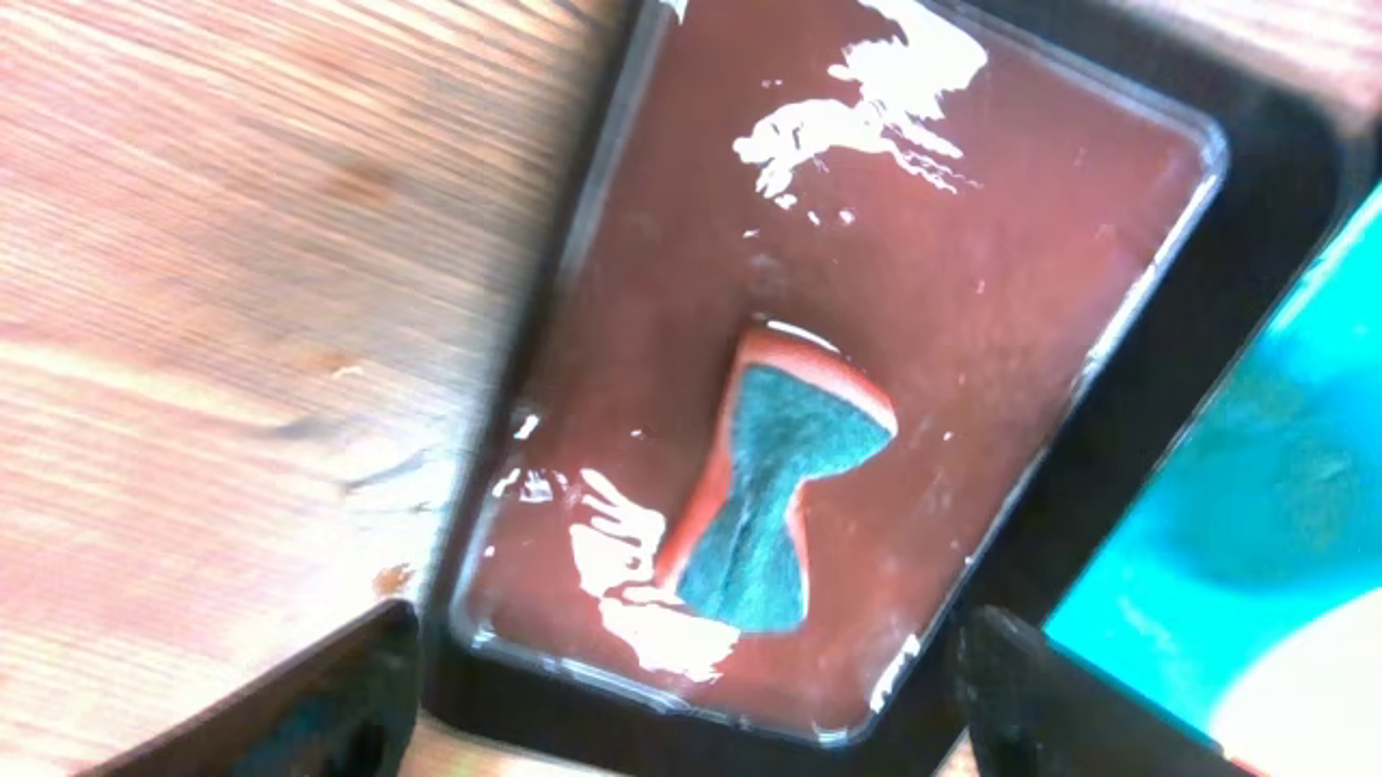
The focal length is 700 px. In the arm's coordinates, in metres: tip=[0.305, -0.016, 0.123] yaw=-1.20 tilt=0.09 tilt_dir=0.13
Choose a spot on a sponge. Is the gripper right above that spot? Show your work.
Sponge: at (808, 419)
Going straight down, the gripper lands at: (683, 339)
Gap right in the picture ≈ 0.036 m
Gap up in the picture ≈ -0.015 m
Picture right, in the arm's axes = (cos(yaw), sin(yaw)) = (cos(-1.20), sin(-1.20)) = (0.362, -0.932)
Picture up, in the arm's axes = (-sin(yaw), cos(yaw)) = (0.932, 0.362)
Move = gap right * picture right + gap up * picture up = 0.036 * (0.362, -0.932) + (-0.015) * (0.932, 0.362) = (-0.001, -0.039) m
New position = tip + move = (0.305, -0.016) + (-0.001, -0.039) = (0.304, -0.055) m
Distance to move = sqrt((-0.001)^2 + (-0.039)^2) = 0.039 m
Lined up (within 0.02 m)? 0.039 >= 0.02, so no
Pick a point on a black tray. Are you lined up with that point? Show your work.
Black tray: at (1298, 175)
Going straight down, the gripper lands at: (683, 339)
Gap right in the picture ≈ 0.166 m
Gap up in the picture ≈ 0.055 m
Picture right, in the arm's axes = (cos(yaw), sin(yaw)) = (cos(-1.20), sin(-1.20)) = (0.362, -0.932)
Picture up, in the arm's axes = (-sin(yaw), cos(yaw)) = (0.932, 0.362)
Move = gap right * picture right + gap up * picture up = 0.166 * (0.362, -0.932) + 0.055 * (0.932, 0.362) = (0.111, -0.135) m
New position = tip + move = (0.305, -0.016) + (0.111, -0.135) = (0.416, -0.151) m
Distance to move = sqrt(0.111^2 + (-0.135)^2) = 0.175 m
Lined up (within 0.02 m)? 0.175 >= 0.02, so no
